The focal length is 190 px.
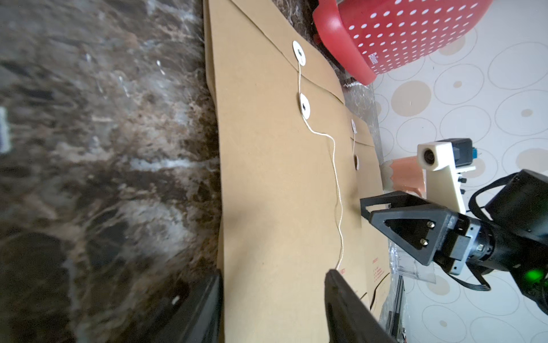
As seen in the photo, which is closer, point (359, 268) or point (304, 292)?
point (304, 292)

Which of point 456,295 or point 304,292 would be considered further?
point 456,295

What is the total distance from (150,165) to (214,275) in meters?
0.05

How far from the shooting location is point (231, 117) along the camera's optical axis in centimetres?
11.6

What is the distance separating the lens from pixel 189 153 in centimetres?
9.8

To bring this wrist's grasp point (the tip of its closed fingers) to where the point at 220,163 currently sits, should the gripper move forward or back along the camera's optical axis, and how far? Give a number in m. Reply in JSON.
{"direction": "forward", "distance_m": 0.018}

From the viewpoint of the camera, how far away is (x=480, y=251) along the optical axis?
23.3 centimetres

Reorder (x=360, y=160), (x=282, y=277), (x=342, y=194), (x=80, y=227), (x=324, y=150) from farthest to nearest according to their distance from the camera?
(x=360, y=160), (x=342, y=194), (x=324, y=150), (x=282, y=277), (x=80, y=227)

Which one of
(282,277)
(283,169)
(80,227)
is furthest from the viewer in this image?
(283,169)

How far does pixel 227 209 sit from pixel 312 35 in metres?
0.25

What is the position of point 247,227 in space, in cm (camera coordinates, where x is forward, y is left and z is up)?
(11.2, 1.4, -3.1)

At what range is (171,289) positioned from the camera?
8.5 centimetres

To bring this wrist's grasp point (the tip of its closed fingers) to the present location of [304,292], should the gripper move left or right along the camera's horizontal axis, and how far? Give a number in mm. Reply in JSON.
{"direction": "right", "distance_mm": 25}

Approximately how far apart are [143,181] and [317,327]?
0.538ft

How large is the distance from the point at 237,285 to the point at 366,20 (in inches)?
11.12

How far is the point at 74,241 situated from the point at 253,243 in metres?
0.08

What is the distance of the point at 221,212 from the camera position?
0.11 meters

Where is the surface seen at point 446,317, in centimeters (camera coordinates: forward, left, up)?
(59.4, -54.5, -42.4)

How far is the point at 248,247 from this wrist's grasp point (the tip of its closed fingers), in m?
0.02

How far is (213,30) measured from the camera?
11.5cm

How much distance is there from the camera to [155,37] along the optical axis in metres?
0.09

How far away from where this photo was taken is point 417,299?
0.64 m

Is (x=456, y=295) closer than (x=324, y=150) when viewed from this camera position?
No

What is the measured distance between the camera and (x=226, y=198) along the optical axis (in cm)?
10.5

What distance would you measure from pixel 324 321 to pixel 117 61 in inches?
8.44

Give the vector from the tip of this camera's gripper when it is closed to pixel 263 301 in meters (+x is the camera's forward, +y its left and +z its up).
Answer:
(0.017, 0.005, -0.021)

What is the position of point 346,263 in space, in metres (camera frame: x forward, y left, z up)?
(0.227, -0.089, -0.102)
